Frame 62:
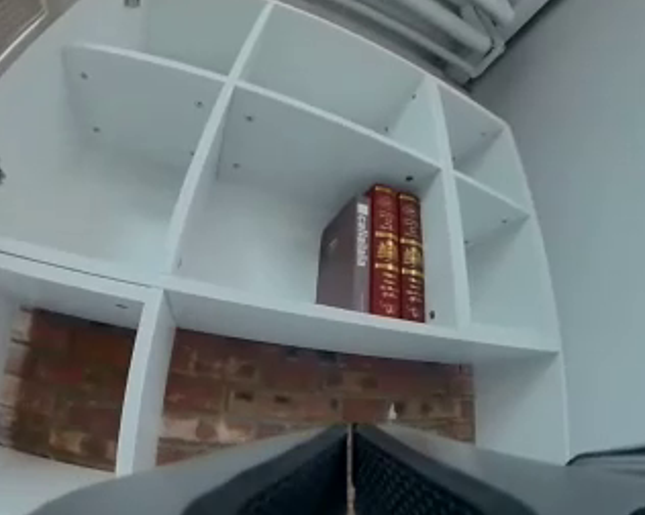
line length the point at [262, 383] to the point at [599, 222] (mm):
1050
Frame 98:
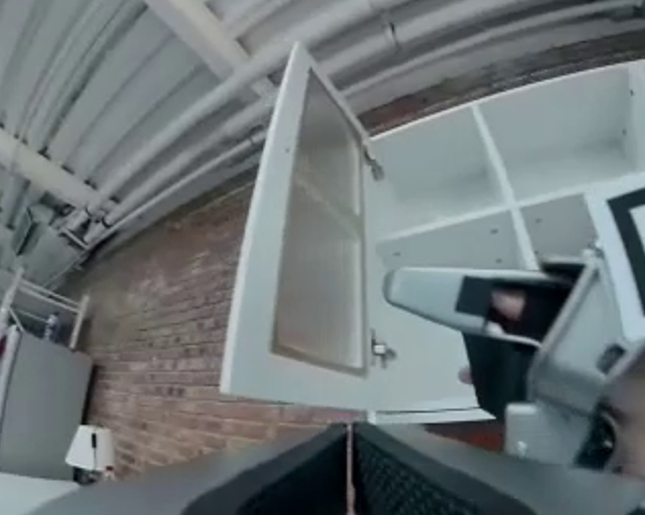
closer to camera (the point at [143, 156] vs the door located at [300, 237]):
door located at [300, 237]
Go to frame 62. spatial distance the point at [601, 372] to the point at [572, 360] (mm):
97
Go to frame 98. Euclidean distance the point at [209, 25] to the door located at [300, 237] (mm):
1521
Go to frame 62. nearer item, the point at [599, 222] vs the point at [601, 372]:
point at [601, 372]
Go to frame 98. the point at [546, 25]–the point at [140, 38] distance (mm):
2017
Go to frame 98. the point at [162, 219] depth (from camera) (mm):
2201
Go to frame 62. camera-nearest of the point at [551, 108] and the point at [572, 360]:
point at [572, 360]
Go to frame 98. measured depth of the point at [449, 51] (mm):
1069
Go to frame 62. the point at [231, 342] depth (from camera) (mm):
578
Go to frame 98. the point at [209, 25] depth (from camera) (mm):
1287
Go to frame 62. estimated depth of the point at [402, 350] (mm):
530
